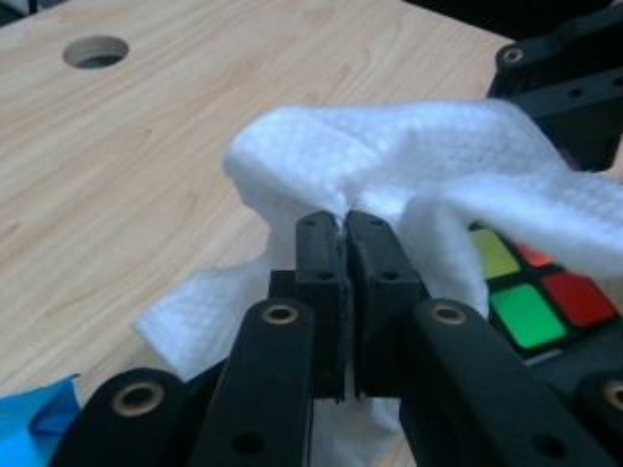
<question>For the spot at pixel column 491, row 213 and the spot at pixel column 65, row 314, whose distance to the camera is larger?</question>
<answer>The spot at pixel column 65, row 314.</answer>
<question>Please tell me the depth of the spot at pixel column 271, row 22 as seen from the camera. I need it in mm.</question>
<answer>That's 371 mm.</answer>
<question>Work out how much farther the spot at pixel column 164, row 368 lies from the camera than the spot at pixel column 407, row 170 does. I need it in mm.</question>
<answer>55 mm behind.</answer>
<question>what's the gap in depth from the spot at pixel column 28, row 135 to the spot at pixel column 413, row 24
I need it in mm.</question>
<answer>by 128 mm</answer>
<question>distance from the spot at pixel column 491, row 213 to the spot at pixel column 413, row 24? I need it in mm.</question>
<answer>They're about 350 mm apart.</answer>
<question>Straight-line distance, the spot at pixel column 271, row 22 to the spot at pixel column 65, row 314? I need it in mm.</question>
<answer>298 mm or so.</answer>
